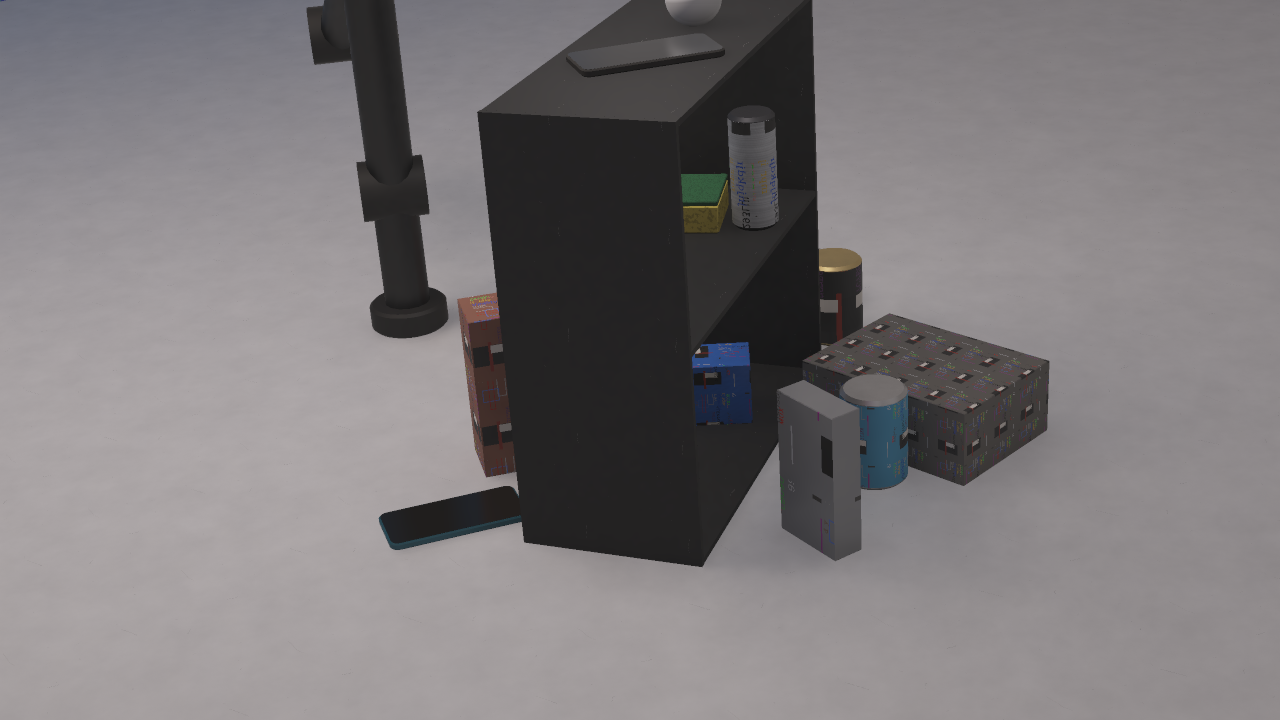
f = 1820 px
Tell me how far it is between the box seen at 820,469 and the phone seen at 644,55. Give it in cm. Roughly is fine. Write numbers in words.
Answer: Forty-six centimetres
Taking depth into account, what's the distance between the can seen at 880,428 and the spot at 1194,468 in cm? Roughly is fine. Write numbers in words.
Answer: Thirty-five centimetres
Need the farther of the spot at 1118,402 and the phone seen at 644,55 from the camera.
Answer: The spot at 1118,402
Tell me the distance from the viewpoint to the spot at 948,319. Give it in cm. Roughly is fine. Write numbers in words.
Answer: Two hundred thirty-nine centimetres
